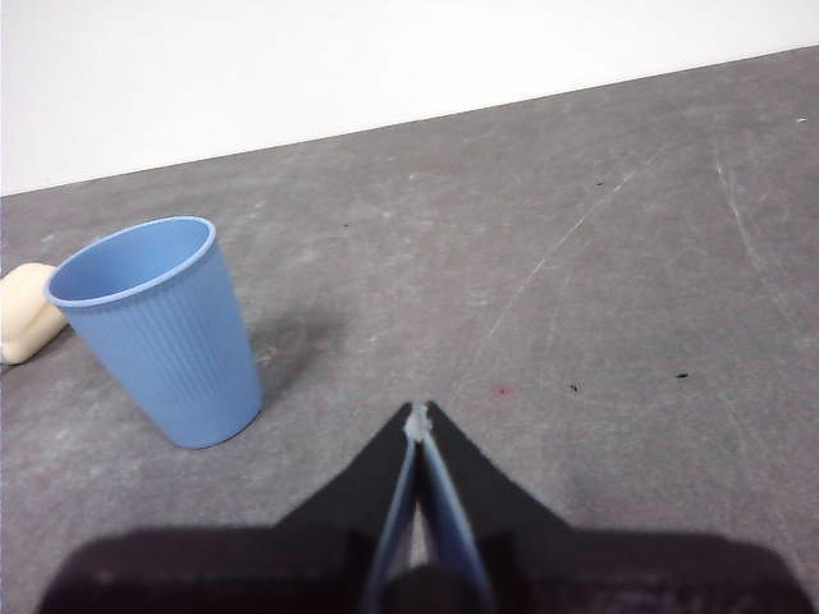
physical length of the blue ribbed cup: 119mm.
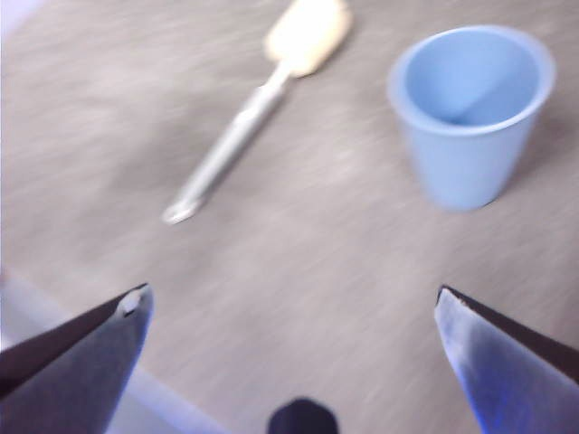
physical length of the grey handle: 187mm.
